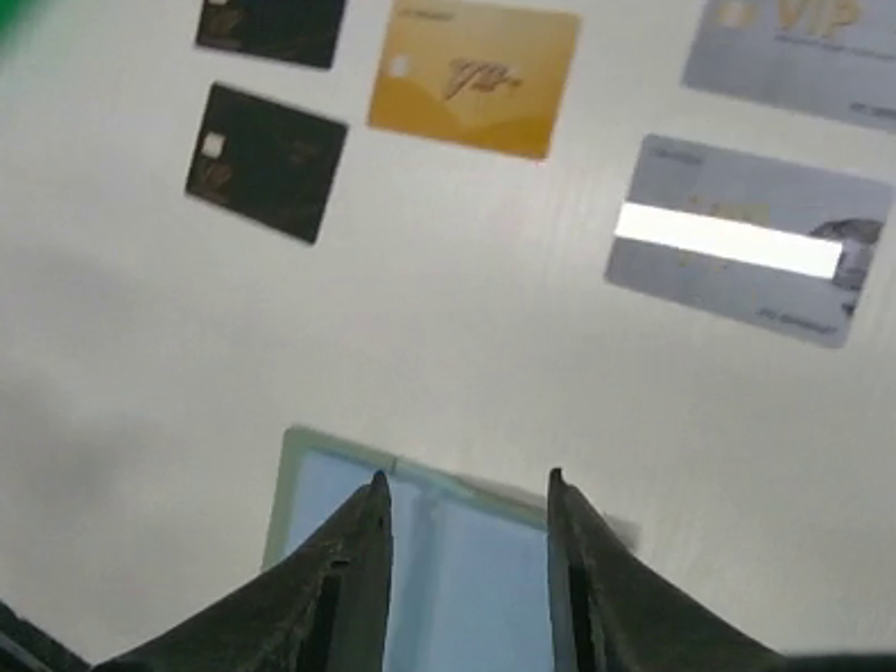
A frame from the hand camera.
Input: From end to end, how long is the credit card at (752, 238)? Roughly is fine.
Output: I'd say 9 cm.
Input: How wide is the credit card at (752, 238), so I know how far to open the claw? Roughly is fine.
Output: It's about 5 cm across.
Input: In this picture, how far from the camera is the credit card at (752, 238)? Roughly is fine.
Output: It's about 29 cm away.
